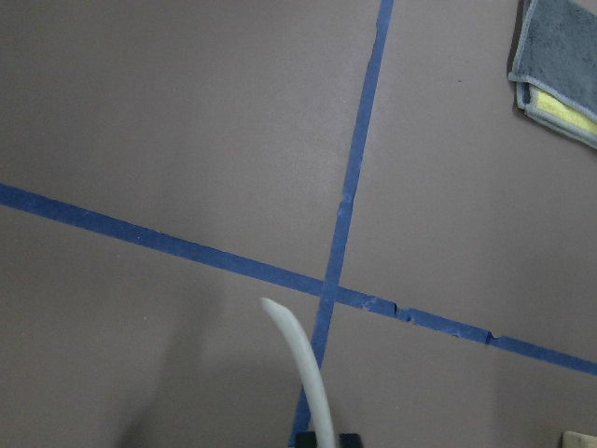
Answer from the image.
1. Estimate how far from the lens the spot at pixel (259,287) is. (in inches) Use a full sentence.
The z-distance from the camera to the spot at pixel (259,287) is 9.7 inches.
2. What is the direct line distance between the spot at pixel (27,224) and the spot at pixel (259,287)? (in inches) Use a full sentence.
Taking depth into account, the spot at pixel (27,224) and the spot at pixel (259,287) are 4.7 inches apart.
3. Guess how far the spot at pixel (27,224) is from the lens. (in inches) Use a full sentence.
From the viewpoint of this photo, the spot at pixel (27,224) is 8.2 inches away.
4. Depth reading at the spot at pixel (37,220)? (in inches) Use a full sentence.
The depth of the spot at pixel (37,220) is 8.3 inches.
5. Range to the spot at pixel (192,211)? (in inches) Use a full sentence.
From where the picture was taken, the spot at pixel (192,211) is about 9.4 inches away.
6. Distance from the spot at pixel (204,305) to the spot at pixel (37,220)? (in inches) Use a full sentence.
Measured in 3D, the distance from the spot at pixel (37,220) to the spot at pixel (204,305) is 3.6 inches.
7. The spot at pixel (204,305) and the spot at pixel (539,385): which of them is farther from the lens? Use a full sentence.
Between the spot at pixel (539,385) and the spot at pixel (204,305), the one that lies farther from the camera is the spot at pixel (539,385).
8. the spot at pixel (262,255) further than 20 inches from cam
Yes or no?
No.
